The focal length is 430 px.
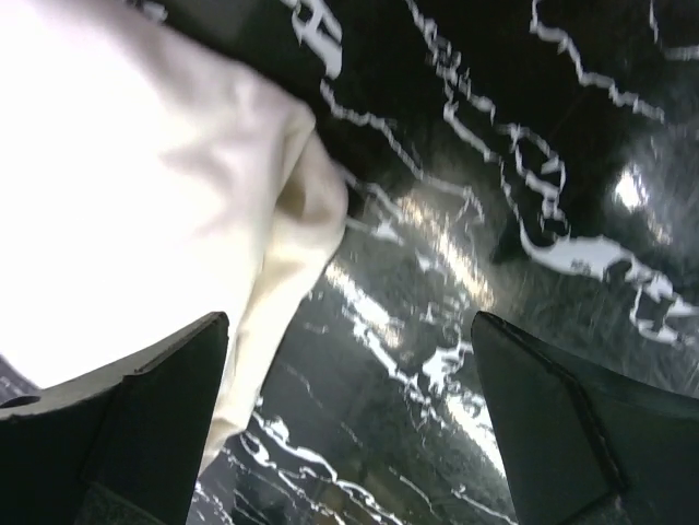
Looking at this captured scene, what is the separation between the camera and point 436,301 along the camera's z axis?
0.590 feet

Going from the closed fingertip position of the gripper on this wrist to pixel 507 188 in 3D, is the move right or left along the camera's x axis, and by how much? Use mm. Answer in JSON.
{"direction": "right", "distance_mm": 54}

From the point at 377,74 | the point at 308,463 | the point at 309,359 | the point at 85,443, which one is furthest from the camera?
the point at 308,463

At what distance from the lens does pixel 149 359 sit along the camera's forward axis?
0.100 meters

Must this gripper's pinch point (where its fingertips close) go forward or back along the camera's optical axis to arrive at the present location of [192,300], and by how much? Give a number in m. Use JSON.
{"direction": "forward", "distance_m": 0.031}

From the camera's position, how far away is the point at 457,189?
0.151 meters

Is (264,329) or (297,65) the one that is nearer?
(297,65)

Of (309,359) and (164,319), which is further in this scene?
(309,359)

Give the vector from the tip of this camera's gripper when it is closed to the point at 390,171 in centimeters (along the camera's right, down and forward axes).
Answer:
(1.5, -5.4, 0.7)

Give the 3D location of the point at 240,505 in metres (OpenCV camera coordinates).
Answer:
(-0.101, 0.212, 0.377)

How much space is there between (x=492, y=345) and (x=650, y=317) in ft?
0.221

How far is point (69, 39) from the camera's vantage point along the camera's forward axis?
0.147 m

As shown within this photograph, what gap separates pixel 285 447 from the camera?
292mm

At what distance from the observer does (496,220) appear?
15.2 cm

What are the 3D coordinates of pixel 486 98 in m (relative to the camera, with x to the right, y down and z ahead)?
(0.041, -0.052, 0.132)

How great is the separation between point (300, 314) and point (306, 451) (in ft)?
0.400

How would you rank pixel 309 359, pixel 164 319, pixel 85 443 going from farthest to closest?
1. pixel 309 359
2. pixel 164 319
3. pixel 85 443

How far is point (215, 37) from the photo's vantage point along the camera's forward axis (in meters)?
0.152

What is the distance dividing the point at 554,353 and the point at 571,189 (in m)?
0.062

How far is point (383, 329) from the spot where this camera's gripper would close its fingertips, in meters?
0.053

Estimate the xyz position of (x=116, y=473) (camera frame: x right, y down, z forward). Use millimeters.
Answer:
(-45, 39, 79)

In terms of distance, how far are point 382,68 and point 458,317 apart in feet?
0.334

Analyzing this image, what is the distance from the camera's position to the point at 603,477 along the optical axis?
0.237 ft

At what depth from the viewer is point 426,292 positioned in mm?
179

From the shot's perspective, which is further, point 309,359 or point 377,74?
point 309,359

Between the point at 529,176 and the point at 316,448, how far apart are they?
0.719ft

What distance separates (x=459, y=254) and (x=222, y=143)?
95 millimetres
